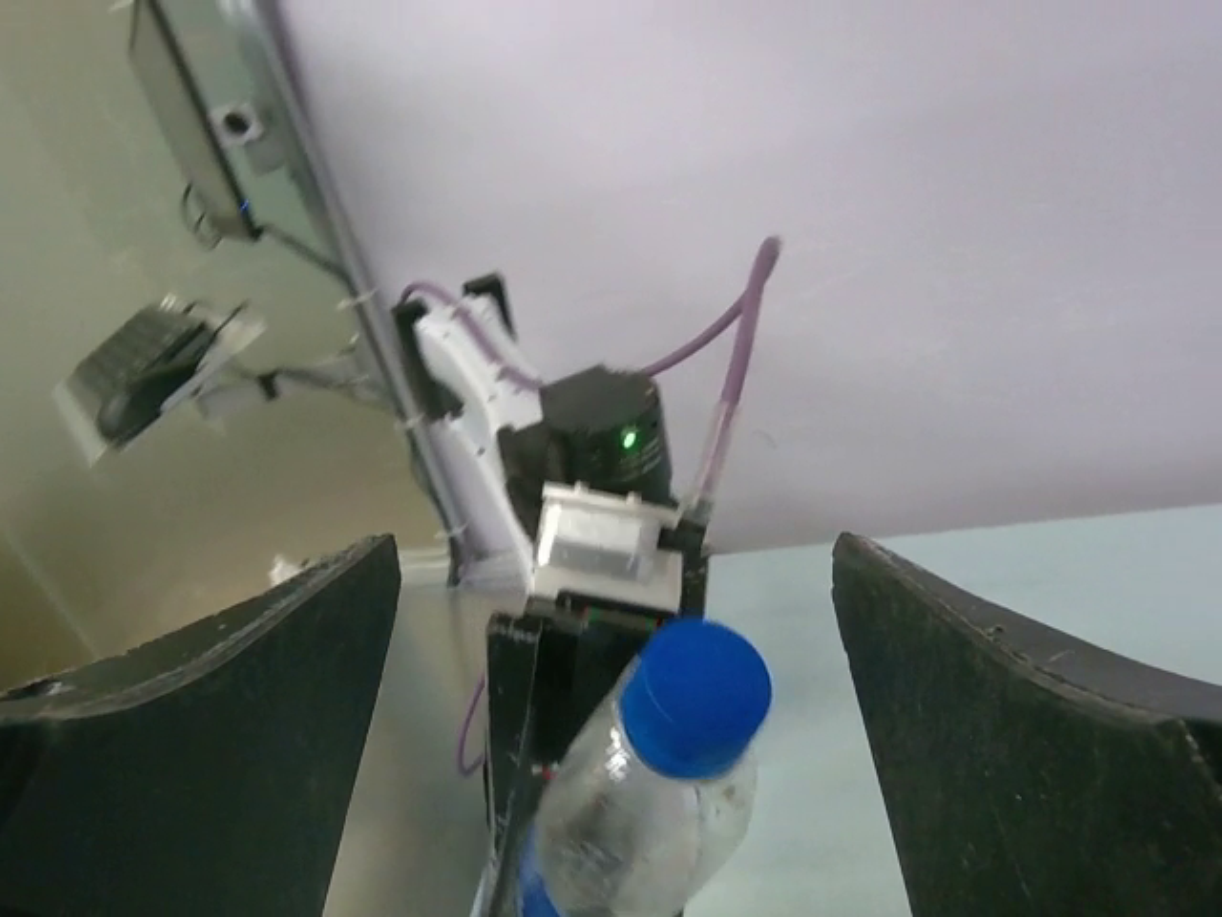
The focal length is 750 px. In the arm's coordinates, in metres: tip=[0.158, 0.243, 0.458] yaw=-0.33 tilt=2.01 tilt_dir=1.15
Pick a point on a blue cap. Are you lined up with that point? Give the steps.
Blue cap: at (697, 692)
Spot straight below the gripper: (651, 714)
Offset right in the image ≈ 0.012 m
Offset up in the image ≈ -0.001 m
Image right, in the arm's axes = (cos(yaw), sin(yaw)) = (cos(-0.33), sin(-0.33)) = (0.946, -0.324)
Image up, in the arm's axes = (-sin(yaw), cos(yaw)) = (0.324, 0.946)
Move = offset right * image right + offset up * image up = 0.012 * (0.946, -0.324) + (-0.001) * (0.324, 0.946) = (0.011, -0.005) m
New position = tip + move = (0.158, 0.243) + (0.011, -0.005) = (0.169, 0.238) m
Distance to move = sqrt(0.011^2 + (-0.005)^2) = 0.012 m
Lined up (within 0.02 m)? 0.012 < 0.02, so yes
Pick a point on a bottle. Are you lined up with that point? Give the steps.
Bottle: at (646, 801)
Spot straight below the gripper: (651, 714)
Offset right in the image ≈ -0.007 m
Offset up in the image ≈ 0.005 m (measured parallel to the ground, though from here the point appears below the landing spot)
Image right, in the arm's axes = (cos(yaw), sin(yaw)) = (cos(-0.33), sin(-0.33)) = (0.946, -0.324)
Image up, in the arm's axes = (-sin(yaw), cos(yaw)) = (0.324, 0.946)
Move = offset right * image right + offset up * image up = -0.007 * (0.946, -0.324) + 0.005 * (0.324, 0.946) = (-0.005, 0.007) m
New position = tip + move = (0.158, 0.243) + (-0.005, 0.007) = (0.153, 0.250) m
Distance to move = sqrt((-0.005)^2 + 0.007^2) = 0.009 m
Lined up (within 0.02 m)? 0.009 < 0.02, so yes
